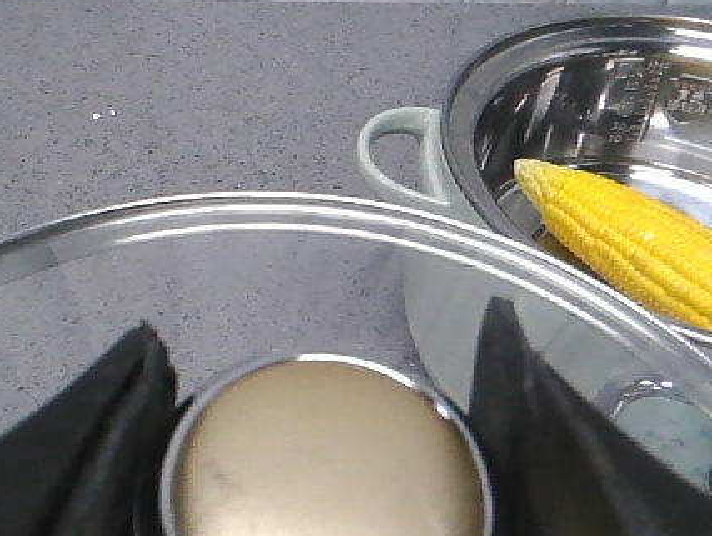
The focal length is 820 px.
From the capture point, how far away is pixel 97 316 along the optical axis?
41.2 centimetres

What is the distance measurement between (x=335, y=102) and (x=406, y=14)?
155 millimetres

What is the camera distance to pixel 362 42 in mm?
674

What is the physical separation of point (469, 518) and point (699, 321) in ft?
0.93

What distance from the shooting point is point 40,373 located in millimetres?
394

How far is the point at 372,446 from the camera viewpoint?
10.1 centimetres

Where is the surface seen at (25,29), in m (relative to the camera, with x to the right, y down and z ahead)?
(-0.272, -0.197, 0.661)

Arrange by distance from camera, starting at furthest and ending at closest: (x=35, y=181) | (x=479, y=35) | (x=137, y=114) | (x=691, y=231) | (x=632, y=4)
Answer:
(x=632, y=4), (x=479, y=35), (x=137, y=114), (x=35, y=181), (x=691, y=231)

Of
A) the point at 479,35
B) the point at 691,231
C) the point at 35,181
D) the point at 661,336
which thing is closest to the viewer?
the point at 661,336

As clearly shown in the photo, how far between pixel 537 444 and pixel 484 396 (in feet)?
0.07

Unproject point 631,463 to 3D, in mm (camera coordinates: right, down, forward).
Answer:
(28, 20, 87)

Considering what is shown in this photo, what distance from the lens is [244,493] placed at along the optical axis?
0.313ft

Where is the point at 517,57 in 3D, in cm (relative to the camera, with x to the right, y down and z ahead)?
(8.2, -10.6, 40.8)

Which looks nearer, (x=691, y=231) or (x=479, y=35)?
(x=691, y=231)

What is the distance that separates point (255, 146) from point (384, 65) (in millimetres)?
147

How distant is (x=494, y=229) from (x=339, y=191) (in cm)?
23.8

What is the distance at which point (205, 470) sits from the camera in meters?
0.10

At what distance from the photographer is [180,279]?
16.63 inches

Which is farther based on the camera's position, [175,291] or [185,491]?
[175,291]

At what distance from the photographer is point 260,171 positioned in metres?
0.54

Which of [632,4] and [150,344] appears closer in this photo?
[150,344]

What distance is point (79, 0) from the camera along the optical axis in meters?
0.70

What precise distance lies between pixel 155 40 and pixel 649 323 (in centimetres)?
56.7
